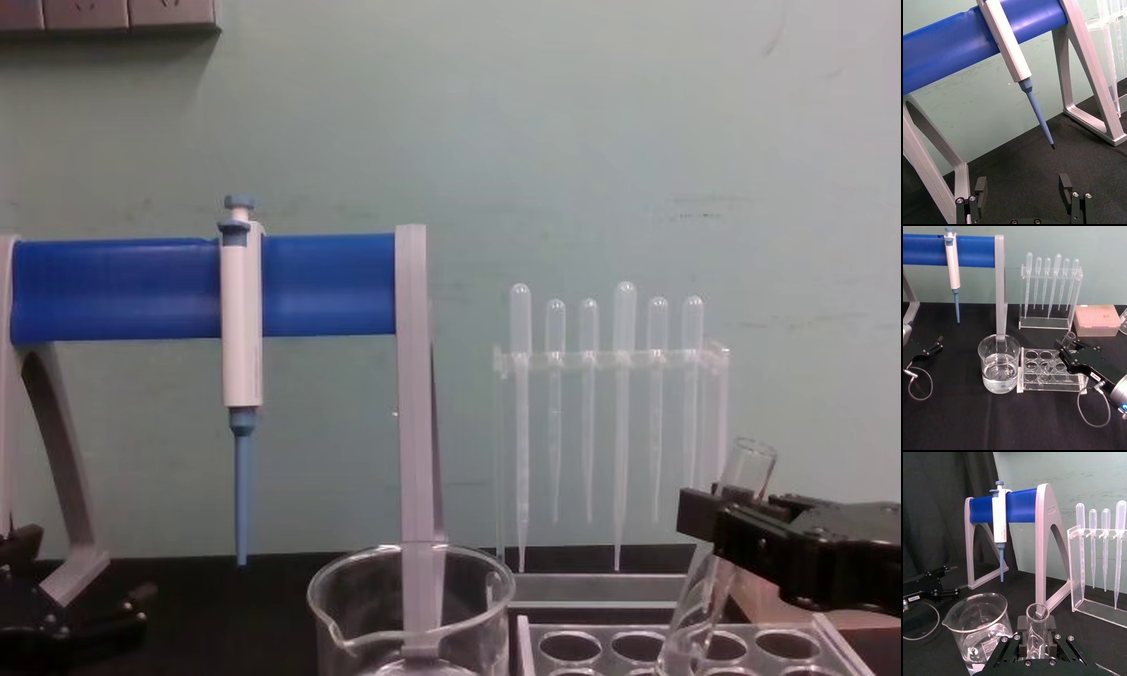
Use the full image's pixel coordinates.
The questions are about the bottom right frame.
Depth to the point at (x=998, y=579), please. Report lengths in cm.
63.3 centimetres.
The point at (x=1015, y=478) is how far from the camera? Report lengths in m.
0.875 metres.
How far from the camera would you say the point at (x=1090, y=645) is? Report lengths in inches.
12.8 inches.
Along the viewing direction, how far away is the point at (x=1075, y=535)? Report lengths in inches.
13.4 inches.
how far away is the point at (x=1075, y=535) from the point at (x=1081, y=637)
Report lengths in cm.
19.4 centimetres.
